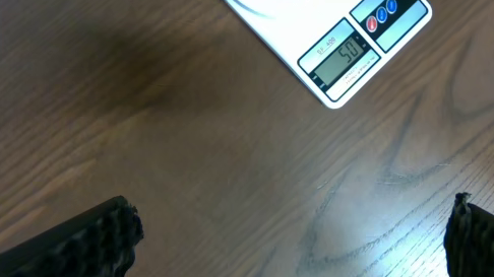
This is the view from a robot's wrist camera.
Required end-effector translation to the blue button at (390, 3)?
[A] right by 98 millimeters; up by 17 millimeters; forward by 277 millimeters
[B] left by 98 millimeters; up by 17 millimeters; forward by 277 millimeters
A
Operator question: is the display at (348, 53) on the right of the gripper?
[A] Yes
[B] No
A
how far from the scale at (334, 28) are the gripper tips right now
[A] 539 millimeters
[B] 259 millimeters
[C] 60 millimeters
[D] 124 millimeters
B
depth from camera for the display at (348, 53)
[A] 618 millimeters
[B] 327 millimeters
B
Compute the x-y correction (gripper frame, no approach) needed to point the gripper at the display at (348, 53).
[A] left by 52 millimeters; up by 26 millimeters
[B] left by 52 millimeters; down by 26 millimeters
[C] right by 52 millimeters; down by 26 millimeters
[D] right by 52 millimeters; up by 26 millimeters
C
